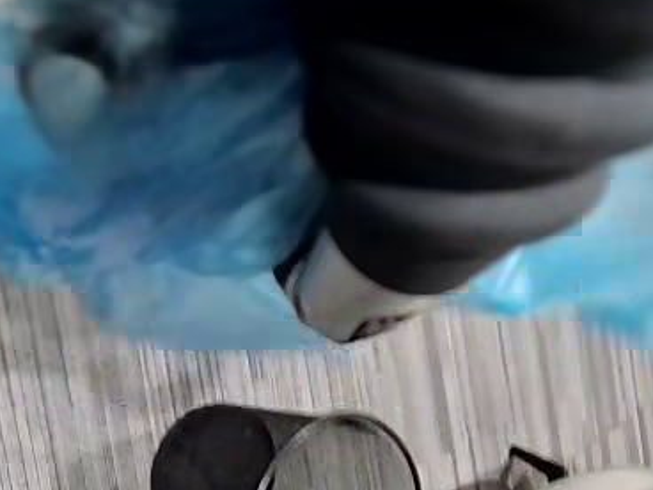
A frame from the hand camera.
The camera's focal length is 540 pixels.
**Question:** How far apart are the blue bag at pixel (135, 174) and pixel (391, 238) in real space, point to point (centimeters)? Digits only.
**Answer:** 4.9

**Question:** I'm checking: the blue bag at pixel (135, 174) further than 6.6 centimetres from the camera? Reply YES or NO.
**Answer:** YES

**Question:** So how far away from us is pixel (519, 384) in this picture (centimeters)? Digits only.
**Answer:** 113.3

